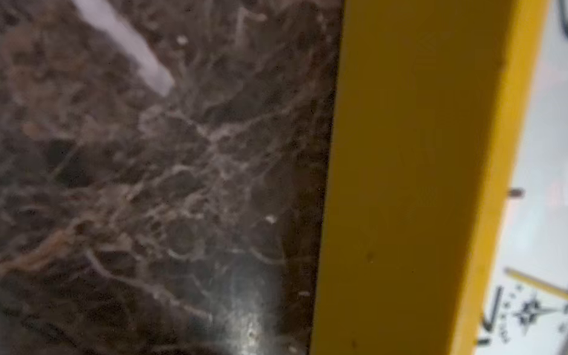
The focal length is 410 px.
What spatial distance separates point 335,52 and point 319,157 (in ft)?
0.07

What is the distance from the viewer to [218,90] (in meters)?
0.08

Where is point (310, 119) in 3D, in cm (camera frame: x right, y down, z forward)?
(0.5, -1.1, 9.0)

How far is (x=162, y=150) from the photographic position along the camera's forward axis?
8.0cm

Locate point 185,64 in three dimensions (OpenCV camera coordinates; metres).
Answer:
(-0.019, -0.020, 0.079)

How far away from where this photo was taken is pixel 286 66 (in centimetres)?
8.7

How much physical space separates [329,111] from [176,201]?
37mm

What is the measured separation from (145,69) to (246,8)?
22 mm

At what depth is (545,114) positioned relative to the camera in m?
0.07

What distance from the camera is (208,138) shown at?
8.3 cm

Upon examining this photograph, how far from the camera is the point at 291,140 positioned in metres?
0.09

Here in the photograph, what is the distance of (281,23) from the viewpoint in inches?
3.34

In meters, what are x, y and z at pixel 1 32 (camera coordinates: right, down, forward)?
(-0.048, -0.023, 0.068)

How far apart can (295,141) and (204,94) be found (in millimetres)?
21

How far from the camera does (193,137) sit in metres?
0.08

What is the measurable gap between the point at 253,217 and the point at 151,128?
0.03 meters

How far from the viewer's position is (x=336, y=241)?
8.8 centimetres
